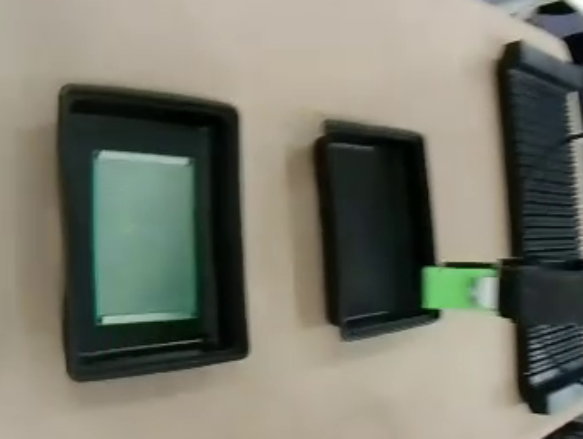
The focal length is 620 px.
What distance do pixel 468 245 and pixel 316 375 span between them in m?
0.27

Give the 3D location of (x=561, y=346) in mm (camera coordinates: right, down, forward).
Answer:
(367, 167, 767)

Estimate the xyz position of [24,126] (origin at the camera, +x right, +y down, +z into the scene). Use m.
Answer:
(-0.178, -0.065, 0.382)

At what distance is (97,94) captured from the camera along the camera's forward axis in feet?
1.27

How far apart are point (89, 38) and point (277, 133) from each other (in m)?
0.18

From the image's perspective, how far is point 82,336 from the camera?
1.286 feet

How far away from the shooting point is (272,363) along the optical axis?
493 mm

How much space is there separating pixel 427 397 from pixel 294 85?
0.34m

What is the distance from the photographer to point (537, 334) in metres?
0.73

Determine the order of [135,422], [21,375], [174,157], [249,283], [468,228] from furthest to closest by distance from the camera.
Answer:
[468,228] → [249,283] → [174,157] → [135,422] → [21,375]

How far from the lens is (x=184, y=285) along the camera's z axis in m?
0.45

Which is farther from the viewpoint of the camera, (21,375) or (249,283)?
(249,283)

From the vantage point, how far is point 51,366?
37.7 cm

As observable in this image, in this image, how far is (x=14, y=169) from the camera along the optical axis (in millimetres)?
376

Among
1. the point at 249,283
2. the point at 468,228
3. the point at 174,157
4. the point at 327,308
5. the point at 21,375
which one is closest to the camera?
the point at 21,375

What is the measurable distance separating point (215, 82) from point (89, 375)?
0.808ft

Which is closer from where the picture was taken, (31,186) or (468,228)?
(31,186)

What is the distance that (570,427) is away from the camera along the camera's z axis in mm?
1791

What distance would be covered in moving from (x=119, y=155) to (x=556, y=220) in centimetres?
60.3

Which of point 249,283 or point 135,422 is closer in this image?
point 135,422

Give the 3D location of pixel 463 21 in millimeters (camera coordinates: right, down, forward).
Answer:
(208, -252, 723)

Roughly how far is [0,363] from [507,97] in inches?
25.74

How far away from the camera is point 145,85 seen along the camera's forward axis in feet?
1.46
